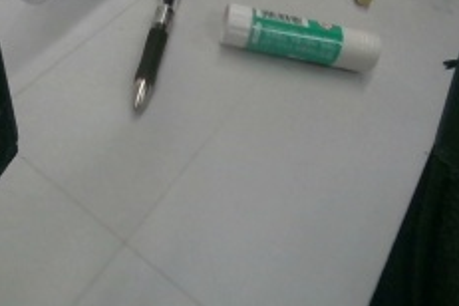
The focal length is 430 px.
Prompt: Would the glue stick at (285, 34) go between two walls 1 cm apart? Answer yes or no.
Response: No

